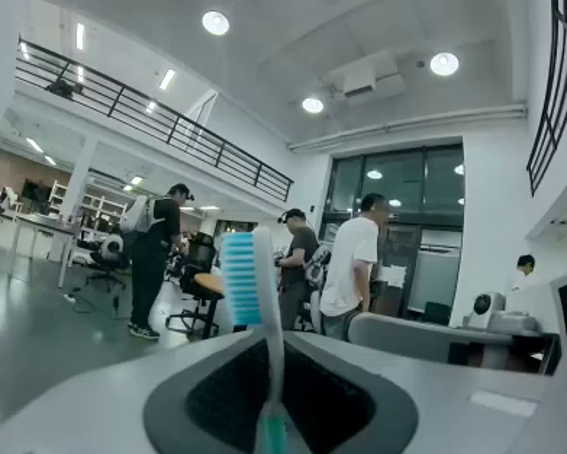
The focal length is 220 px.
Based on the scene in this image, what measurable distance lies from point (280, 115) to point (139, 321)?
6.559 m

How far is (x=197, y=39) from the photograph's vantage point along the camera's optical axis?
13.797ft

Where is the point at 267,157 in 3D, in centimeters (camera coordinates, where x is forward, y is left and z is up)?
(649.8, 47.5, 212.7)

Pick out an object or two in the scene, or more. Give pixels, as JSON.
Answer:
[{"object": "toothbrush", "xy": [251, 280]}]

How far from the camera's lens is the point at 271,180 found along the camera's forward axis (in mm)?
6648

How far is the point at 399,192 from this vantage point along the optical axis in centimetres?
516.4

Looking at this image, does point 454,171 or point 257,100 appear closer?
point 454,171

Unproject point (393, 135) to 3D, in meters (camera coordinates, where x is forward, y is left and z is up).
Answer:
(5.159, -2.865, 2.348)

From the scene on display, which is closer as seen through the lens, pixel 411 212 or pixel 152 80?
pixel 411 212

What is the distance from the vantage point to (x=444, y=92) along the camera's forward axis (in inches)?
163.47

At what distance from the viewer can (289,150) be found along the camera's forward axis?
714.5 cm

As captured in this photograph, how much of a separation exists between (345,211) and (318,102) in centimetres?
299.2

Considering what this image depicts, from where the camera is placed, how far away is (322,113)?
6.468 meters

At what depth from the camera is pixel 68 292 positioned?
2.153m

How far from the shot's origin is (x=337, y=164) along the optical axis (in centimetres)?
671.8

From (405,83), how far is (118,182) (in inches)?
332.63

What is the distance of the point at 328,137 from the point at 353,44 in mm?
2506

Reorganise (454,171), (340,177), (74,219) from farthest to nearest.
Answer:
(340,177) > (454,171) > (74,219)
